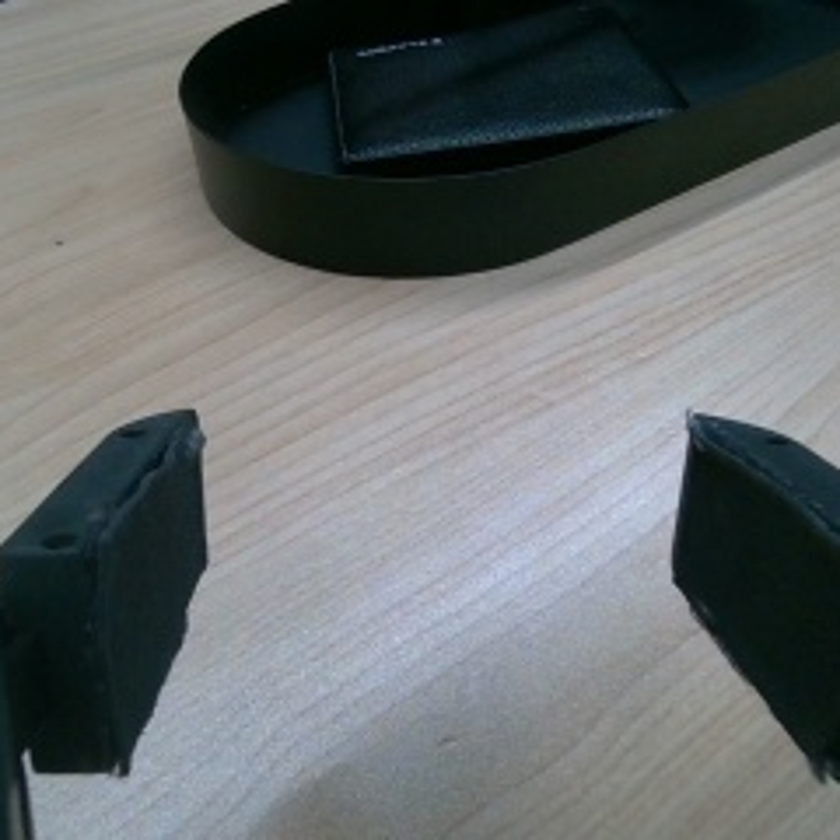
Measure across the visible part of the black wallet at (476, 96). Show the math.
Actual span ≈ 10.5 cm
Edges: (337, 123), (650, 63)
Apparent span = √((650 - 337)² + (123 - 63)²) = 319 px
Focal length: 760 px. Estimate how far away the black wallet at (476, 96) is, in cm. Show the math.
Distance from the camera = focal length × actual span / apparent span = 760 × 10.5 / 319 = 25.0 cm
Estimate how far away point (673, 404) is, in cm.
17.7
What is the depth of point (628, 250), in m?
0.220
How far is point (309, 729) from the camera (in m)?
0.132
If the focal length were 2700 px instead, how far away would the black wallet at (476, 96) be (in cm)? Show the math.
Distance from the camera = focal length × actual span / apparent span = 2700 × 10.5 / 319 = 88.9 cm
